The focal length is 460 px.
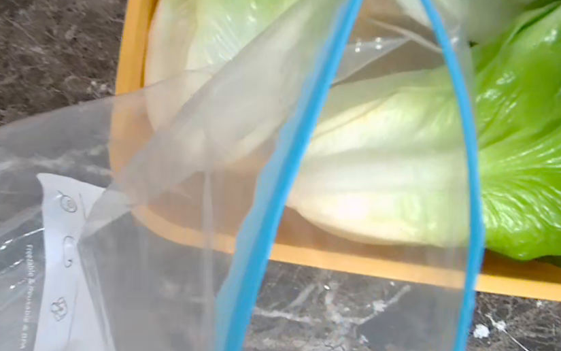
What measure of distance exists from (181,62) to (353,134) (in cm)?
9.9

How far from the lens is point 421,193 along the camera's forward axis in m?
0.255

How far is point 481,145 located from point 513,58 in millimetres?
40

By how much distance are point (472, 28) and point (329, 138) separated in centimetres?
11.0

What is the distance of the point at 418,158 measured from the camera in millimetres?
250

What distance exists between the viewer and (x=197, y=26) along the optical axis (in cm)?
23.4

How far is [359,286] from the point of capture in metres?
0.312

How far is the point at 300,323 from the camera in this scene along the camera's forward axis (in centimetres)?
30.5

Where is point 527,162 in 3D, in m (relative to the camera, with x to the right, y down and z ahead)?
(0.113, -0.007, 0.235)

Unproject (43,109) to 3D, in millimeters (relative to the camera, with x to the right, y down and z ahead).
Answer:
(-171, -44, 304)

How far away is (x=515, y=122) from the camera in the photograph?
234 millimetres

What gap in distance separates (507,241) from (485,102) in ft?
0.231

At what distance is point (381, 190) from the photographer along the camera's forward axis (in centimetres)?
25.4

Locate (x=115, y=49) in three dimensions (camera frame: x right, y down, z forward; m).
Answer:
(-0.122, -0.087, 0.317)

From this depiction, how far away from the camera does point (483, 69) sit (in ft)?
0.788

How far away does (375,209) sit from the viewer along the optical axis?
0.843ft

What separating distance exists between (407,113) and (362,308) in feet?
0.421
